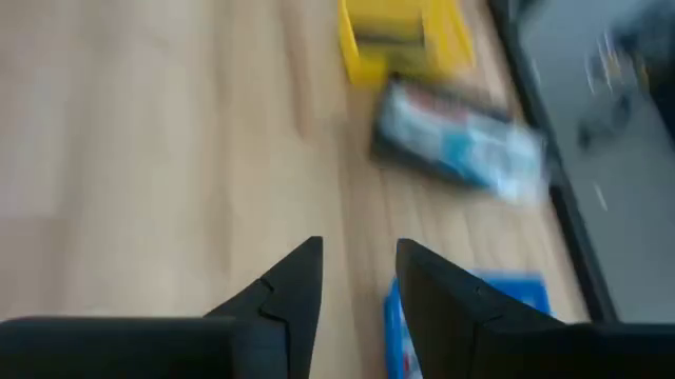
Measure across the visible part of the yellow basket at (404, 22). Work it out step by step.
Real size ≈ 14.8 cm
Opposite edges: (341, 43), (471, 43)
Size in pixels = 471 - 341 = 130 px
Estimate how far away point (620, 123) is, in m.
1.805
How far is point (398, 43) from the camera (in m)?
0.416
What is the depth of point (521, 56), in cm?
46.8
